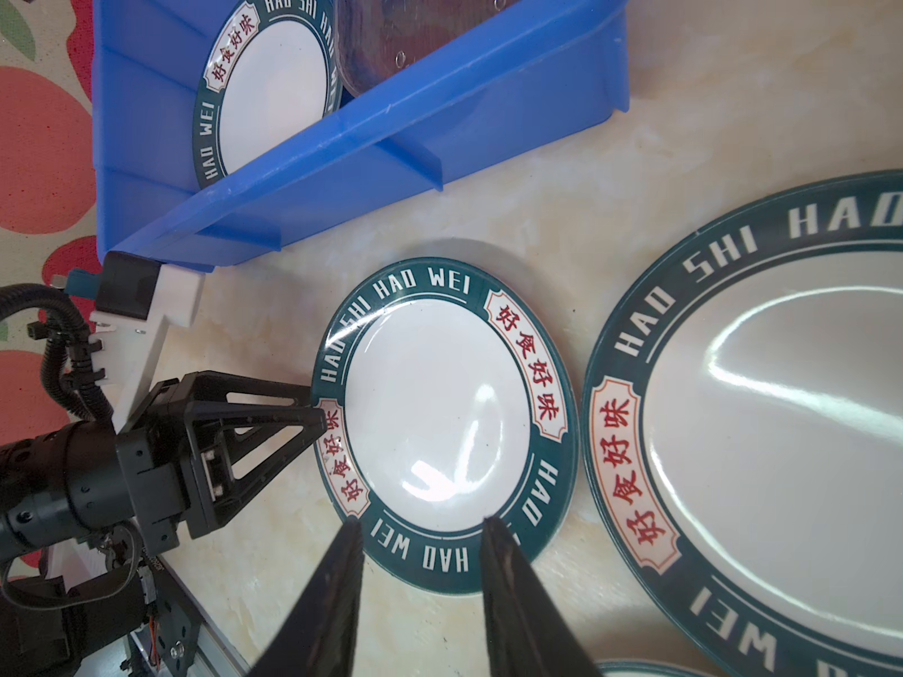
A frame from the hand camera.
Suppose the lens faces north horizontally: is the round white plate at (269, 88) more to the west or east of the image centre?
west
Trimming one side off the image so that the part of the round white plate at (269, 88) is cut out, which side goes, the left or right?
left
